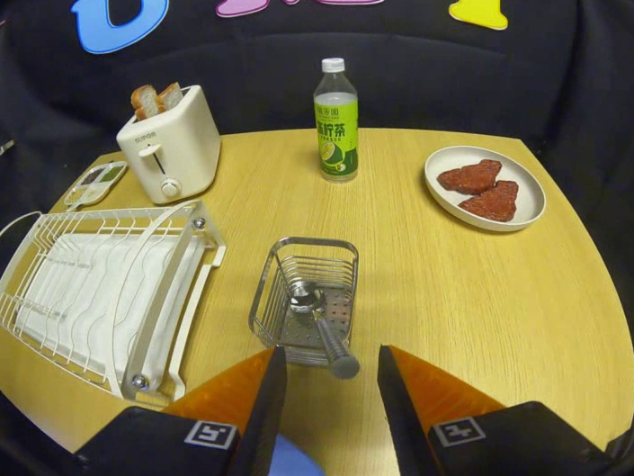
How far away does the white plate seen at [516, 213] sit from the point where this was shot? Roughly is fine. Tell me briefly.
The white plate seen at [516, 213] sits about 35 centimeters away.
Check which of the spot at pixel [503, 315] and the spot at pixel [194, 49] is farther from the camera. Tell me briefly.
I think the spot at pixel [194, 49].
Can you estimate how far the green-labelled bottle seen at [336, 123] is from the wooden table seen at [516, 317]? Roughly is fine. Tell me briefly.
approx 35 centimeters
Relative to the wooden table seen at [516, 317], how far back does the cream toaster seen at [170, 146] sit? Roughly is fine. Tell me briefly.
Just about 13 centimeters.
What distance separates the small tray seen at [93, 184] from the camera? Roughly is fine. Tell me briefly.
Roughly 53 centimeters.
How far away from the viewer does the spot at pixel [386, 326] sit? Roughly is fine. Tell me briefly.
Around 27 centimeters.
